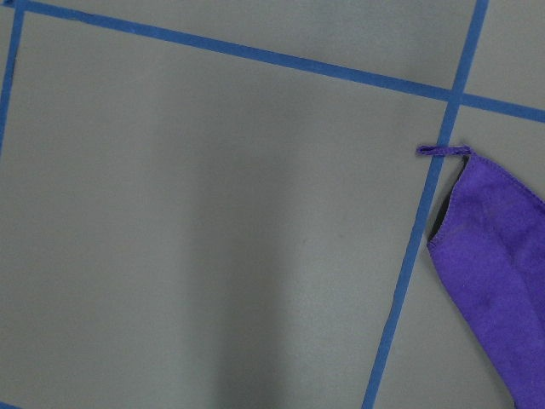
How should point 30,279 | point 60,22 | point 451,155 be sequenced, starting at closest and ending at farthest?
point 451,155
point 60,22
point 30,279

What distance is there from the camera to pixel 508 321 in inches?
13.28

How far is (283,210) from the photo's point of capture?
35.4 cm

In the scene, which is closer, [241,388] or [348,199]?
[348,199]

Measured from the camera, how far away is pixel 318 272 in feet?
1.17

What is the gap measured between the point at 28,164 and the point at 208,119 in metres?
0.18

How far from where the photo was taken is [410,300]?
35.0 centimetres

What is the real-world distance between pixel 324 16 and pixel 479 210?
0.681 ft

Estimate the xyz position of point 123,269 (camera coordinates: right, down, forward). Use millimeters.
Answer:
(-142, 63, 373)

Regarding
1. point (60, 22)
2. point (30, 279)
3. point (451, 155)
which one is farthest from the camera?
point (30, 279)

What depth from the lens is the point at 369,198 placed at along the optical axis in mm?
346

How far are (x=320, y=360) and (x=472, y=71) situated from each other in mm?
285

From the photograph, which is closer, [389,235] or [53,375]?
[389,235]

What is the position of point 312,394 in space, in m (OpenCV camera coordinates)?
(0.037, 0.177, 0.365)

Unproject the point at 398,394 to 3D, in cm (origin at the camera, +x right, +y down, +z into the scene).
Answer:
(11.4, 17.3, 35.7)

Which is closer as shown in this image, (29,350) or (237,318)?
(237,318)

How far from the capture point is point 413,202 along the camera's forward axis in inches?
13.53

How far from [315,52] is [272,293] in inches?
8.53

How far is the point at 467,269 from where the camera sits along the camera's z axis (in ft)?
1.08

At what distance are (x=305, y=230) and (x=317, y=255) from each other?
2.5 centimetres

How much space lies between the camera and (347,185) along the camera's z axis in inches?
13.63

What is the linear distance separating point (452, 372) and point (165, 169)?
0.32 m
